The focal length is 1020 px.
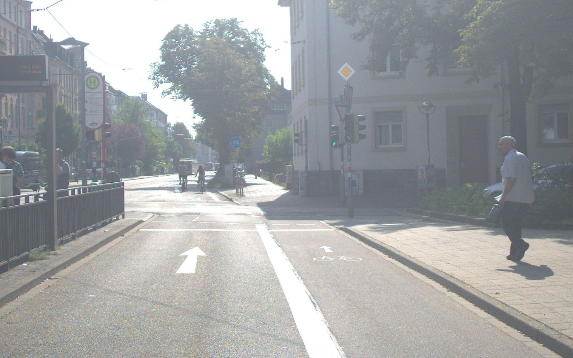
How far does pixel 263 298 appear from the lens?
11.8 meters

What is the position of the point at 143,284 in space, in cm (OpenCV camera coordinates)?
(-182, 140, 1316)

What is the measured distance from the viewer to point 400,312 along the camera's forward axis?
34.8ft

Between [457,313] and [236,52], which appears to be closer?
[457,313]

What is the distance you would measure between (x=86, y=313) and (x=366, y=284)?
3989 millimetres

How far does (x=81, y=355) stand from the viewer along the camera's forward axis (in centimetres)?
831

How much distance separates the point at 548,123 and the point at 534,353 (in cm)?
3270

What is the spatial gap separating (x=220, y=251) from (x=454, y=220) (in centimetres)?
808

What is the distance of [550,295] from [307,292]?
2805 mm

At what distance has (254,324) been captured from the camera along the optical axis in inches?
388

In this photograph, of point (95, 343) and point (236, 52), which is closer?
point (95, 343)

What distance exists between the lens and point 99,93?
2445 centimetres

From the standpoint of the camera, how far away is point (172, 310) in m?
10.7

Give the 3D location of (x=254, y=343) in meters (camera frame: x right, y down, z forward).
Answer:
(-0.26, 1.43, 8.77)

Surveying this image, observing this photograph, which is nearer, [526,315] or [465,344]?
[465,344]

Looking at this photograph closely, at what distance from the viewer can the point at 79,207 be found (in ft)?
61.2

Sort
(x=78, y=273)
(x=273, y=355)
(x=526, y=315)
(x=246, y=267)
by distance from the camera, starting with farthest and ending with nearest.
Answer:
(x=246, y=267), (x=78, y=273), (x=526, y=315), (x=273, y=355)

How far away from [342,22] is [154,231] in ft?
69.7

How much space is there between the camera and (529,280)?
40.6 ft

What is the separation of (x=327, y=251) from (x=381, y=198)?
23.0 m

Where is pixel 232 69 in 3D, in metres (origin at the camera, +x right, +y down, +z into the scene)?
(-3.70, -7.49, 73.01)

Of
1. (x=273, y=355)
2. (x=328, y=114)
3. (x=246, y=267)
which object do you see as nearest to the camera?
(x=273, y=355)

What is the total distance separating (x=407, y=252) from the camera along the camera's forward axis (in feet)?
55.0
